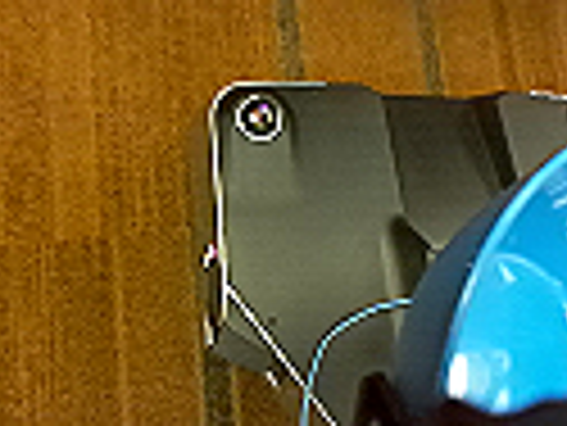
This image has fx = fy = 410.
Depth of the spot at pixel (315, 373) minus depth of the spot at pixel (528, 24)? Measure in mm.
-600
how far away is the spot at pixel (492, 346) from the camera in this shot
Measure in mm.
157
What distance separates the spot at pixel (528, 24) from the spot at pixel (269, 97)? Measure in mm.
908
